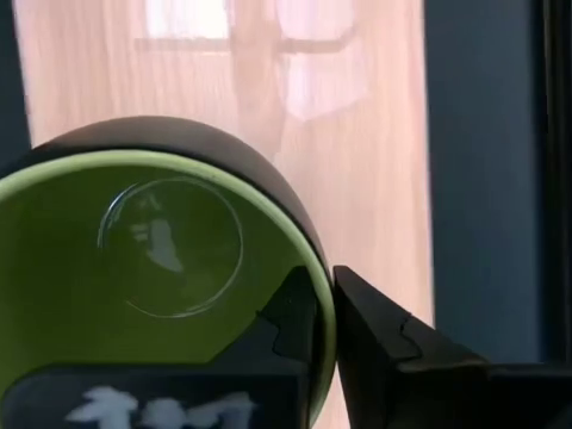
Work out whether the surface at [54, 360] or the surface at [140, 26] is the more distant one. The surface at [140, 26]
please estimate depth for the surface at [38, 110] Around 17.0 cm
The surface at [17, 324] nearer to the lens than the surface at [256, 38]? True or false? True
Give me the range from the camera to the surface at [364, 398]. Around 7.2 cm
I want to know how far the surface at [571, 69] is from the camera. Around 27.6 cm
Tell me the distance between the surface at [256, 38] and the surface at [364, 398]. Around 17.1 cm
